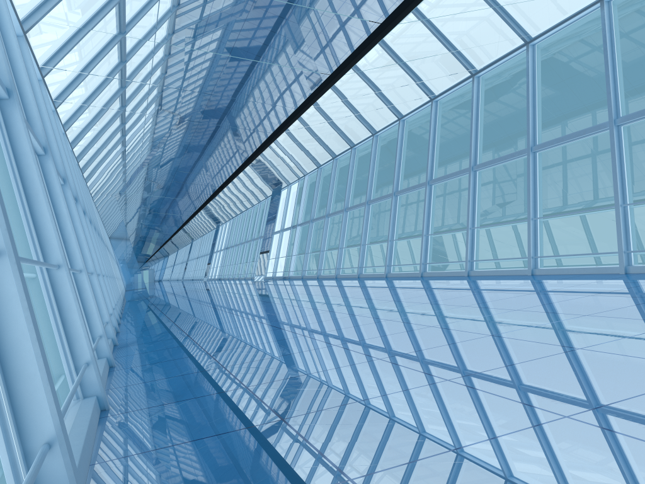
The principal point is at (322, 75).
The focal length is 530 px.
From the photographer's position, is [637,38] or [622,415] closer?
[622,415]

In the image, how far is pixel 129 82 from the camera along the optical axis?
973cm

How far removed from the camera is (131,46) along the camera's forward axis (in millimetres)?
8192

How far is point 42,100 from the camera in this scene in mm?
7761

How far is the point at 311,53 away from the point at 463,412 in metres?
5.88

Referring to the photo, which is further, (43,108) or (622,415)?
(43,108)

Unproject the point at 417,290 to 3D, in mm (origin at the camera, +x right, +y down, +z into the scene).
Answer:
(1672, 3780, 9405)

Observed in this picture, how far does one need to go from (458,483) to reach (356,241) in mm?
35199

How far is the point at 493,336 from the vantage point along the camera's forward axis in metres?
4.28

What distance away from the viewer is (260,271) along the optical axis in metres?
24.7

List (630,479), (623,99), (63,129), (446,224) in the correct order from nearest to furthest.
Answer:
1. (630,479)
2. (63,129)
3. (446,224)
4. (623,99)

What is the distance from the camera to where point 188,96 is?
1024 centimetres

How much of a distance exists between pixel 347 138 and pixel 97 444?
14.5 m

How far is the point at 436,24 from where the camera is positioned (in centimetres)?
769

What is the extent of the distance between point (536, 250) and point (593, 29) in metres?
50.5

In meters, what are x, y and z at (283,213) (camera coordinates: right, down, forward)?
(-1.84, 6.44, 24.96)

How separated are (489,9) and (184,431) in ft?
21.5

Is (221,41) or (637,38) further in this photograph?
(637,38)

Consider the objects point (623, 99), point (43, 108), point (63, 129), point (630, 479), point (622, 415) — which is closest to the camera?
point (630, 479)

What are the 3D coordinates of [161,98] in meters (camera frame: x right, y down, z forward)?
(-3.15, 0.45, 10.44)

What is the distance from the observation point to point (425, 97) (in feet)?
46.2

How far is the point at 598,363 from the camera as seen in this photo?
3.07 meters

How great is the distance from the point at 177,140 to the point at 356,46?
7.31m
